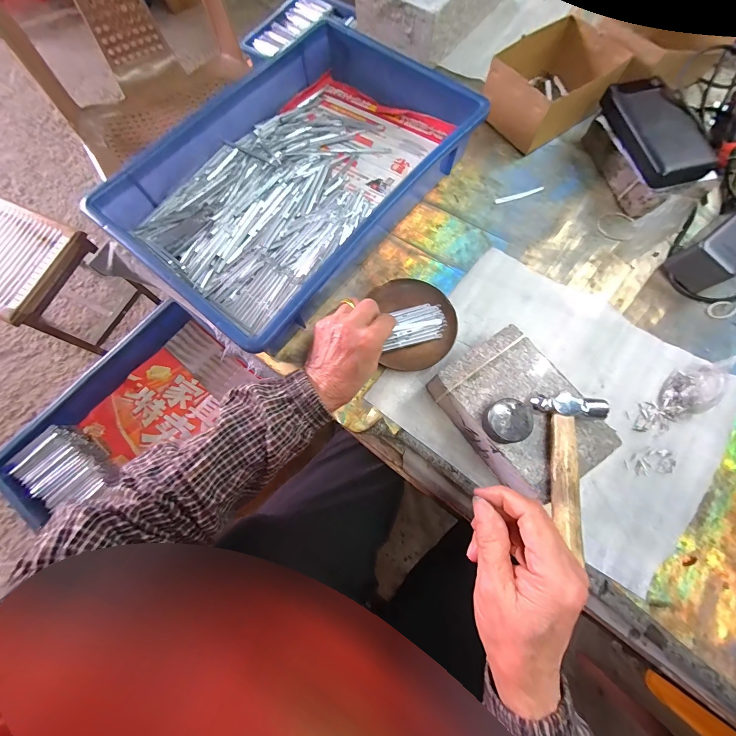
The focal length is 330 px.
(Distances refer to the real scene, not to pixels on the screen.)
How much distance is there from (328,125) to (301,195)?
147 mm

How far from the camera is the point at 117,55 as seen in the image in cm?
65.1

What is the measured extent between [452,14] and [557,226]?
351mm

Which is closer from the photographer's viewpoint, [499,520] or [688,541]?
[499,520]

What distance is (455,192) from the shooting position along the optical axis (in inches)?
18.01

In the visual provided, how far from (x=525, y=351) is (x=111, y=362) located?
2.300 ft

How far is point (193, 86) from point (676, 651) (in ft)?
3.886

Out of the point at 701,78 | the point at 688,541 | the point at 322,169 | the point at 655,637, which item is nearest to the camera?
the point at 655,637

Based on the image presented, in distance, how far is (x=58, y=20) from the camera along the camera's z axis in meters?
1.345

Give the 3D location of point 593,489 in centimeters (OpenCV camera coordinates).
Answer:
(23.6, 12.7, 34.8)

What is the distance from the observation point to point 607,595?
0.311m

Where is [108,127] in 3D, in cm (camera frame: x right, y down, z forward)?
(-53.2, -49.3, 65.6)

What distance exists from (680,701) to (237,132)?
1.295m

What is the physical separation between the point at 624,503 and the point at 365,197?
18.72 inches

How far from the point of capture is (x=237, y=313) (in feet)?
1.281

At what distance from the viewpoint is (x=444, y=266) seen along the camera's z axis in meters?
0.423

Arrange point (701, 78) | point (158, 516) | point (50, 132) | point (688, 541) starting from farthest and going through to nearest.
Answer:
point (50, 132)
point (701, 78)
point (688, 541)
point (158, 516)

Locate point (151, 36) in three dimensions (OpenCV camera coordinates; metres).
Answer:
(-0.445, -0.681, 0.658)

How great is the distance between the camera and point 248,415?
1.000 feet

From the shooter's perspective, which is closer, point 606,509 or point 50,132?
point 606,509

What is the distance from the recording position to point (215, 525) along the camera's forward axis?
0.281m

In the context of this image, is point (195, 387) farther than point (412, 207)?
Yes

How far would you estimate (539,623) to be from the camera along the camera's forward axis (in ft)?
0.642
